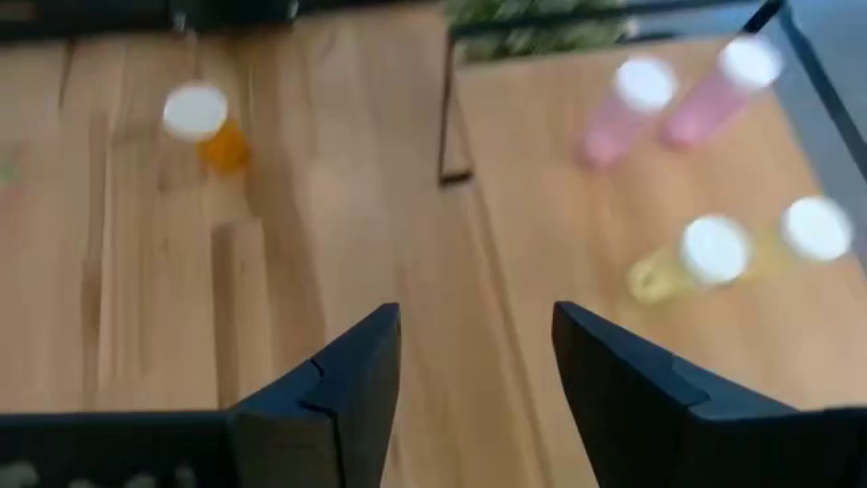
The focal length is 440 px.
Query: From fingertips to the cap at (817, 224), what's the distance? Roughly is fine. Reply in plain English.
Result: Straight-line range from the fingertips to the cap at (817, 224): 16 cm.
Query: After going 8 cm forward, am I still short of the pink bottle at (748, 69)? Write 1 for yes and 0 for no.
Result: 1
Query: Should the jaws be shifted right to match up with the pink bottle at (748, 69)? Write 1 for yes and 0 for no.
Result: 1
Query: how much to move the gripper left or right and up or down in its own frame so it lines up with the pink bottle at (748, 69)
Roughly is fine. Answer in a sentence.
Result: To line the gripper up with the pink bottle at (748, 69) in its own frame, it should move 13 cm right and 6 cm up.
